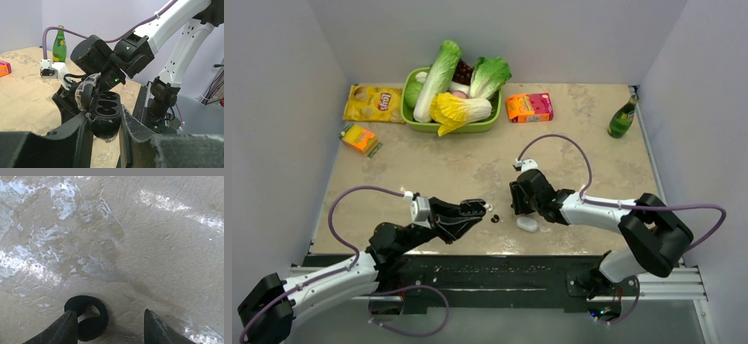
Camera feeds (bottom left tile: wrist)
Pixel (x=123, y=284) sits 155 mm from the camera.
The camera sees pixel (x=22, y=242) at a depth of 160 mm.
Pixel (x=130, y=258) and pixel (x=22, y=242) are 65 mm apart.
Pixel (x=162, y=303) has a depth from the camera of 153 mm.
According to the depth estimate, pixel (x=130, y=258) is 153 mm from the camera.
